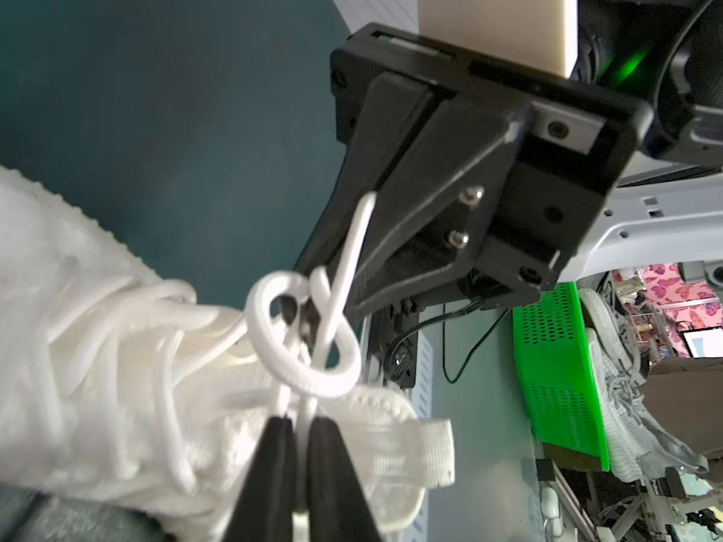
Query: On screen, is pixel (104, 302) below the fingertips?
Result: no
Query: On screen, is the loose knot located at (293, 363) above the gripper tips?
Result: yes
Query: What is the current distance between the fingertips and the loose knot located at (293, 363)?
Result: around 20 mm
